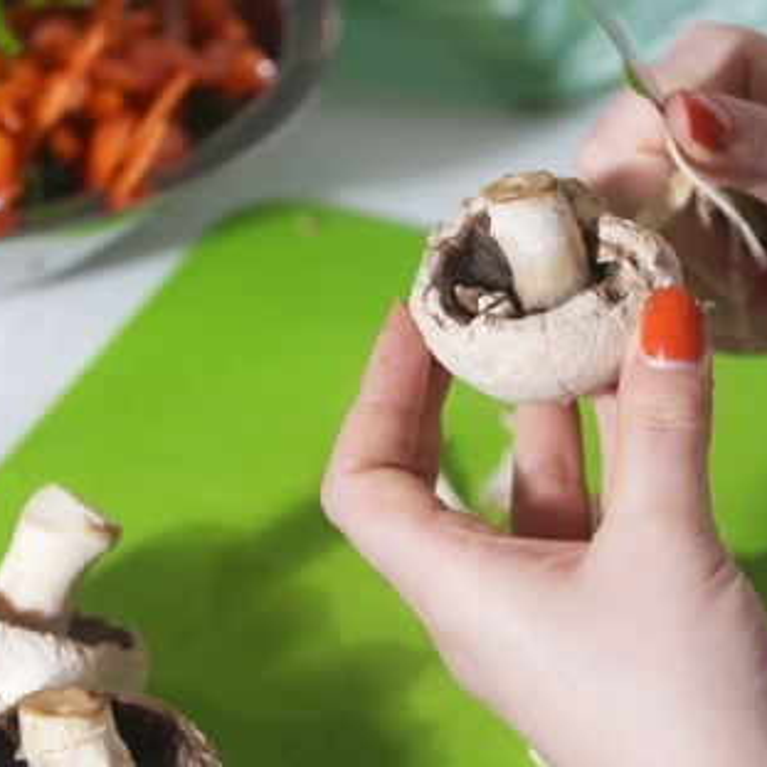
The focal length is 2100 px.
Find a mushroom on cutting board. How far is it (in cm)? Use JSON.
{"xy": [536, 289], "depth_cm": 41.4}
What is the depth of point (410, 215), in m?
0.608
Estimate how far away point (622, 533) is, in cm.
38.0
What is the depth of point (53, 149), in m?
0.566
